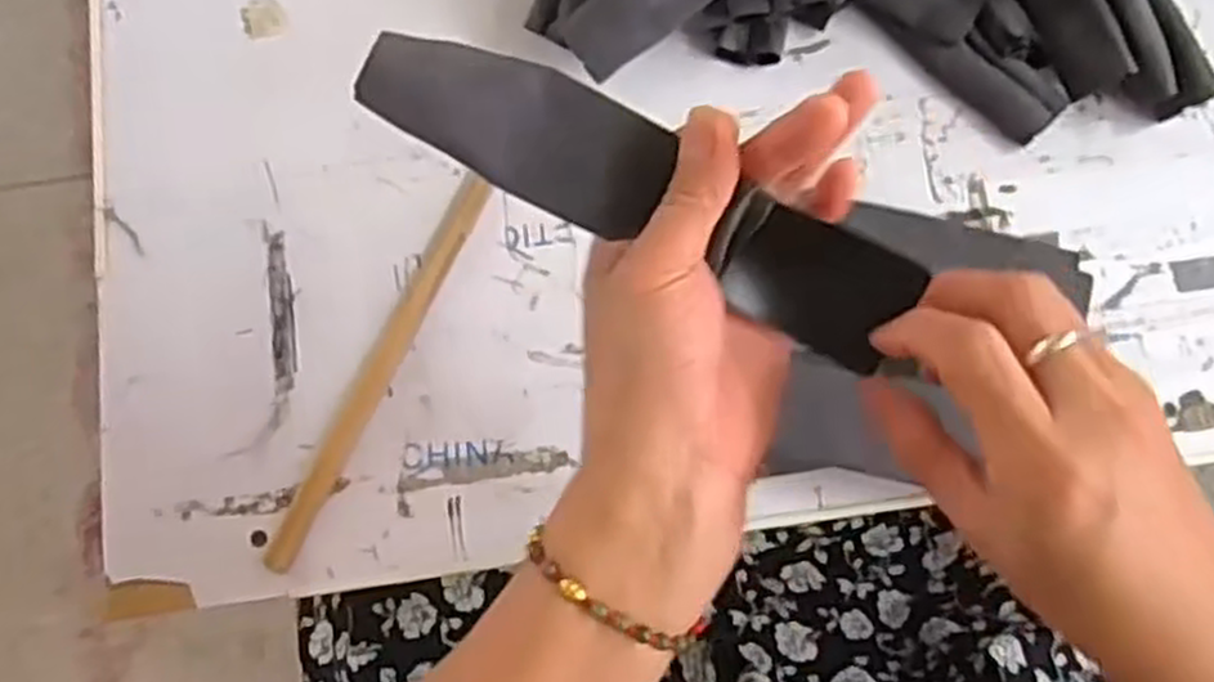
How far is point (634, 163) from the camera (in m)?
0.322
